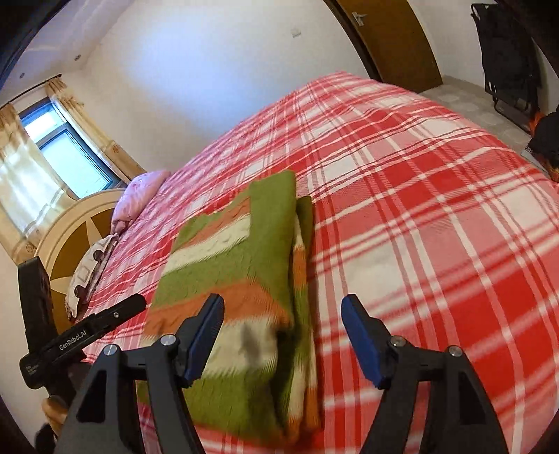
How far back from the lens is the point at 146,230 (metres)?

0.69 m from the camera.

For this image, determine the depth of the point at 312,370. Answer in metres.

Looks like 0.12 m.

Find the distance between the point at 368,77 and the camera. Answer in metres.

Close to 1.46 m.

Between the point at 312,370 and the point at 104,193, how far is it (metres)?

roughly 1.97 m

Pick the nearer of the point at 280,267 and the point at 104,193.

The point at 280,267 is in front.

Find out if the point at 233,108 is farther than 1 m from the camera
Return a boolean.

True

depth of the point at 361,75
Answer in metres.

I'd estimate 1.45 m.

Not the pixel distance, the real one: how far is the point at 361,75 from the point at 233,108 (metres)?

Straight line: 1.25 m.

